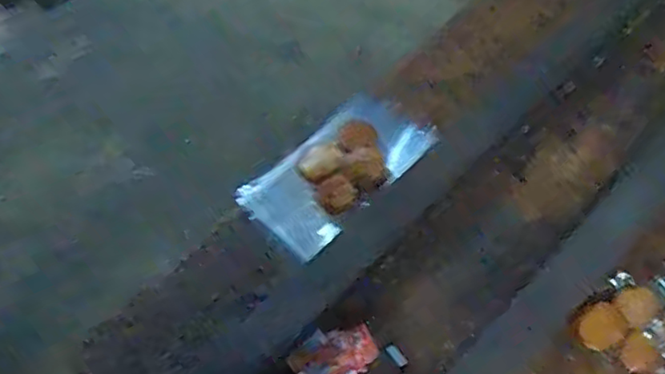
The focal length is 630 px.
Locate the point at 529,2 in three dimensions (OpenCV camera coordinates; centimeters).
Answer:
(27.3, -25.2, 86.2)

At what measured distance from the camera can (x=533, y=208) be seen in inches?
27.85

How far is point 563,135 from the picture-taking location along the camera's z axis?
76.2 centimetres

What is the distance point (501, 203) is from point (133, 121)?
1.514 feet

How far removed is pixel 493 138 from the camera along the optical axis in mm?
765

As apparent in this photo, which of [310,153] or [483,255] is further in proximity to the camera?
[310,153]

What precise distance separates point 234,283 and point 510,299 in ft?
1.041

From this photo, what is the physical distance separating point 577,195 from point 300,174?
0.330 metres

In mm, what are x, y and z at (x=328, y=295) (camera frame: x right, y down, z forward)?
(-4, 124, 702)

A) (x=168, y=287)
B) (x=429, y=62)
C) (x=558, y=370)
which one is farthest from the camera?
(x=429, y=62)

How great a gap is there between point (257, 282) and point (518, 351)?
30.8 cm

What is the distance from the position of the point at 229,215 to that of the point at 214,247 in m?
0.043

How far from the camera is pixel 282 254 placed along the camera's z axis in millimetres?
748

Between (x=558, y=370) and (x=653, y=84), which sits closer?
(x=558, y=370)

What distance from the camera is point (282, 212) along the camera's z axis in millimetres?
757

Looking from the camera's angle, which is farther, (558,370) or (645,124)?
(645,124)

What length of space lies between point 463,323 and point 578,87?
0.354 meters

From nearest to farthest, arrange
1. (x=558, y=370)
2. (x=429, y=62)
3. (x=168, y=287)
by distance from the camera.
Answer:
(x=558, y=370) < (x=168, y=287) < (x=429, y=62)

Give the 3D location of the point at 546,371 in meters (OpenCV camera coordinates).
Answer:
(0.231, 0.200, 0.639)

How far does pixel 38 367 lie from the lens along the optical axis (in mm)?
662

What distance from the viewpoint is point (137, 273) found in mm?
742

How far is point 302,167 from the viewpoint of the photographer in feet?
2.484

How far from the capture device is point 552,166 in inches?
29.15
